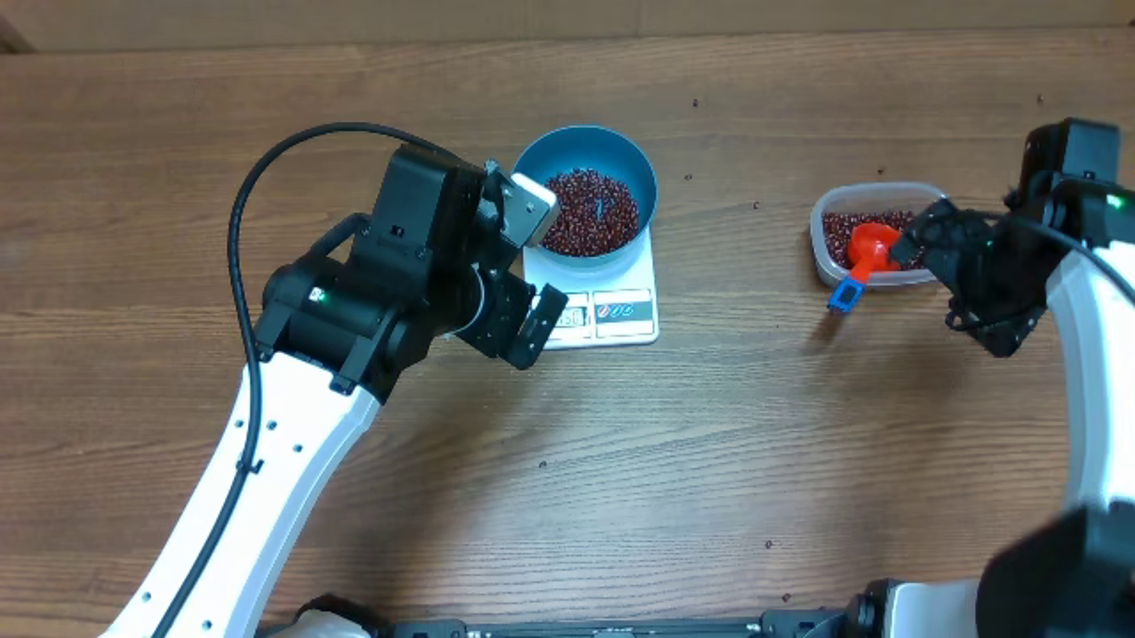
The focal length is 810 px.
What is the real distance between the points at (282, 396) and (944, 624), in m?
0.484
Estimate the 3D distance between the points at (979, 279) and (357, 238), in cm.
49.3
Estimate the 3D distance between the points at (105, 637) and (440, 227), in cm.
27.4
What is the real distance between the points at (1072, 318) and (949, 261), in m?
0.194
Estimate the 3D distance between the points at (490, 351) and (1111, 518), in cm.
39.3
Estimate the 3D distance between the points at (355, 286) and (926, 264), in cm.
49.4
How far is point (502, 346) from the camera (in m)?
0.600
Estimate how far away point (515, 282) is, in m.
0.592
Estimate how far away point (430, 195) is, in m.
0.472
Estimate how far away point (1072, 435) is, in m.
0.480
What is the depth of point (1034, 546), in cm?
44.6
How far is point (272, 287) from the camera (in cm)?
45.1
